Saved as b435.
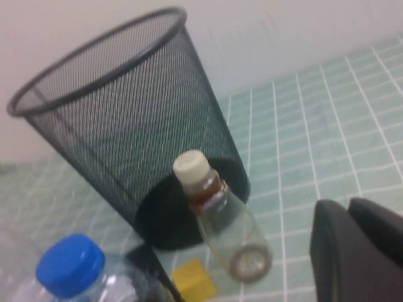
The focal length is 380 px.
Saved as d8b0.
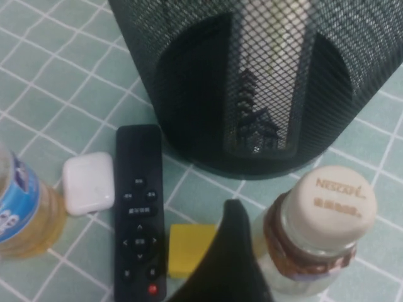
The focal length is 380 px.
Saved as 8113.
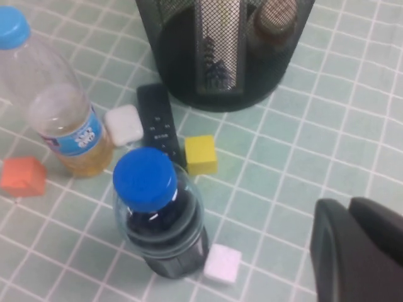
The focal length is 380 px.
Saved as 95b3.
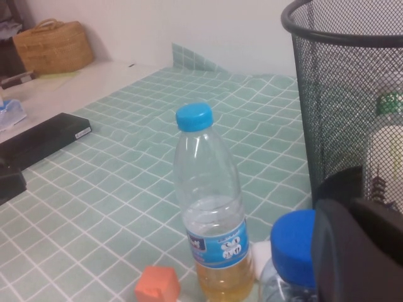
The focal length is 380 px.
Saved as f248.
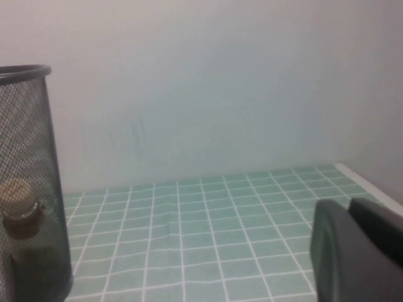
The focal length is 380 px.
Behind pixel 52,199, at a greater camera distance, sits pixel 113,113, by 29.9 cm.
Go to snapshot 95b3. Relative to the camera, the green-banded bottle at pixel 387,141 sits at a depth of 35.2 cm.
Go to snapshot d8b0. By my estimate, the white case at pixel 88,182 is 33.0 cm from the camera.
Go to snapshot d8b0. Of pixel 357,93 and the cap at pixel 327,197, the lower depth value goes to the cap at pixel 327,197.
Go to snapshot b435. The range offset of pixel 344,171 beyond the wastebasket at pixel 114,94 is 11.9 cm.
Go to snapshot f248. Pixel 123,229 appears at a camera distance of 62.2 cm.
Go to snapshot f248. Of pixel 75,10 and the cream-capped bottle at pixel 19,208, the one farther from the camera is pixel 75,10.
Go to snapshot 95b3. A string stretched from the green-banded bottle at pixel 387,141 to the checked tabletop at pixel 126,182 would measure 47.2 cm.
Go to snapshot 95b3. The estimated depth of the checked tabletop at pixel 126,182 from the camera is 70.6 cm.
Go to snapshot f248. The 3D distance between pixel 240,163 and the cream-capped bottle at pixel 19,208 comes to 47.0 cm.
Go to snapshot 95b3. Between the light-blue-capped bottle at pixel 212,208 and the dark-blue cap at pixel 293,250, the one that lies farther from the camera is the light-blue-capped bottle.
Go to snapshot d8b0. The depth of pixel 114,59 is 41.2 cm.
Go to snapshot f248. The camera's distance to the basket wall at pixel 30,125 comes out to 38.6 cm.
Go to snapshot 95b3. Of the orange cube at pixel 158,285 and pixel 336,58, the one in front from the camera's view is pixel 336,58.
